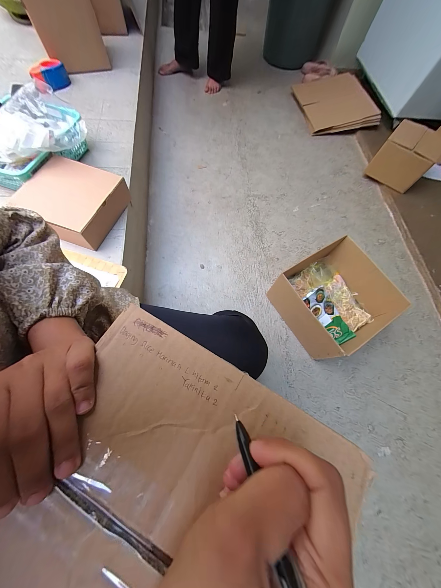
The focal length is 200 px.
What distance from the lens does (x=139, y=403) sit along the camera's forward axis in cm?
15.1

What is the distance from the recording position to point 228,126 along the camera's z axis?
3.721ft

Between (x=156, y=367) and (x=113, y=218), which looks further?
(x=113, y=218)

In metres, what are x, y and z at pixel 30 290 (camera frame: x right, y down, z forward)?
(-0.210, -0.004, 0.223)

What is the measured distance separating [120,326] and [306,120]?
157.4 cm

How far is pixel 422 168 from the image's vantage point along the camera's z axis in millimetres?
893

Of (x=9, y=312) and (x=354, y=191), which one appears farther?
(x=354, y=191)

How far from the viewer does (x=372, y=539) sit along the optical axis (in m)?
0.579

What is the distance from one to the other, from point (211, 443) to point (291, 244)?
0.920 metres

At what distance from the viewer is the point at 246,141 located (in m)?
1.114

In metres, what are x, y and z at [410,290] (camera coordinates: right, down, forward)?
(0.819, -0.016, 0.867)

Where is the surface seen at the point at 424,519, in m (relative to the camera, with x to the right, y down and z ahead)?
(0.598, 0.663, 0.591)

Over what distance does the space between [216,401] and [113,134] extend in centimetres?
97.8

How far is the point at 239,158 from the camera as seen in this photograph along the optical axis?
42.75 inches

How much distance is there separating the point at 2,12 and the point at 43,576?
1674 mm

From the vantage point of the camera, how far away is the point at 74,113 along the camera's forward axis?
60.9 centimetres

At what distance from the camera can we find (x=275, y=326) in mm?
798

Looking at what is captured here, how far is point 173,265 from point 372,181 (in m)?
1.118

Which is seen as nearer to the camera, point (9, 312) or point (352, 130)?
point (9, 312)

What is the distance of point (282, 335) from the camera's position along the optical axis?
31.01 inches

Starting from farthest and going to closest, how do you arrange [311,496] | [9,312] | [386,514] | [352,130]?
1. [352,130]
2. [386,514]
3. [9,312]
4. [311,496]

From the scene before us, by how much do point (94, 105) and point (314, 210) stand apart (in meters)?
1.021

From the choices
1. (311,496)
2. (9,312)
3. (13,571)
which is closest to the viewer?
(311,496)
